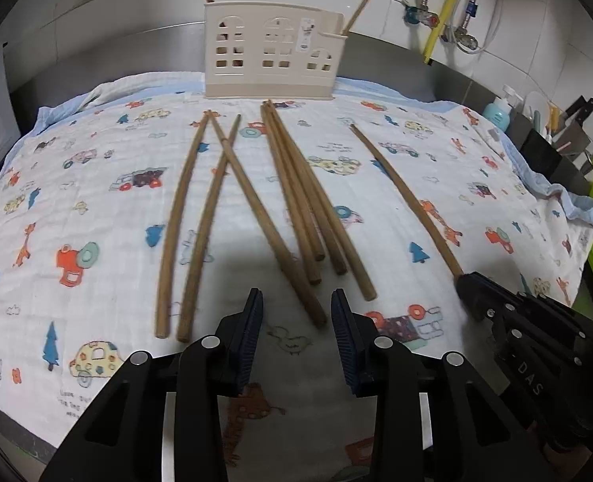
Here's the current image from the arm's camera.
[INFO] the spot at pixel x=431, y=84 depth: 43.1 centimeters
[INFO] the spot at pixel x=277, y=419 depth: 9.2 centimeters
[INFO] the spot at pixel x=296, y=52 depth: 24.9 centimeters
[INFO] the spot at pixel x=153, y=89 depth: 28.8 centimeters
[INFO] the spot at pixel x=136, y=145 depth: 19.9 centimeters
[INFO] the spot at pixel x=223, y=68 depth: 25.1 centimeters
